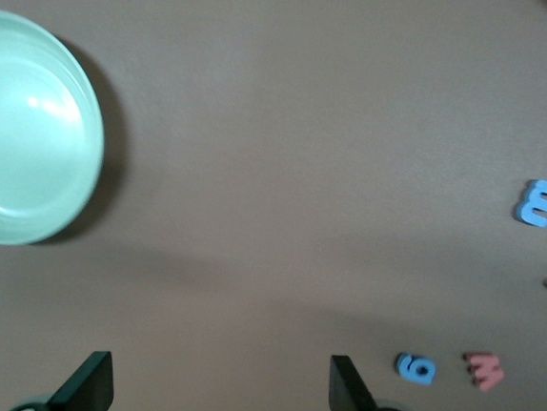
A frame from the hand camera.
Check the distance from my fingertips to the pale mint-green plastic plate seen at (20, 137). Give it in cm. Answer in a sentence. The pale mint-green plastic plate seen at (20, 137) is located 30.7 cm from the end effector's fingertips.
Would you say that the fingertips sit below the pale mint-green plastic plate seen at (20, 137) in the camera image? Yes.
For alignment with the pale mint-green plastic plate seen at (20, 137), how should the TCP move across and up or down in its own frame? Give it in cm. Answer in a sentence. The alignment correction needed for the pale mint-green plastic plate seen at (20, 137) in the end effector's frame is 20.0 cm left and 13.5 cm up.
